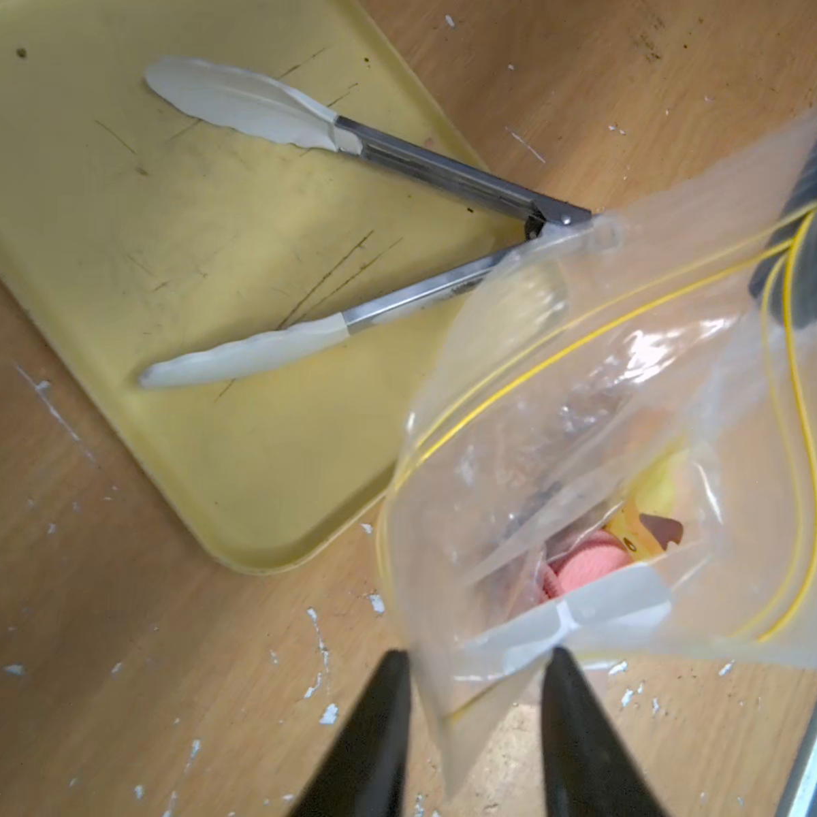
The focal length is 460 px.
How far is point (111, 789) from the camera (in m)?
0.189
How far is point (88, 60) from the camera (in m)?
0.236
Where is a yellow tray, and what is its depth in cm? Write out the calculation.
Position in the image: (11, 212)
Edge pixels: (39, 332), (403, 59)
Span in the image = sqrt((403 - 39)^2 + (332 - 59)^2) = 455 px
True span: about 23.0 cm
Distance = focal length * true span / span in the image = 460 * 23.0 / 455 = 23.3 cm
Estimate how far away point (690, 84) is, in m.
0.316
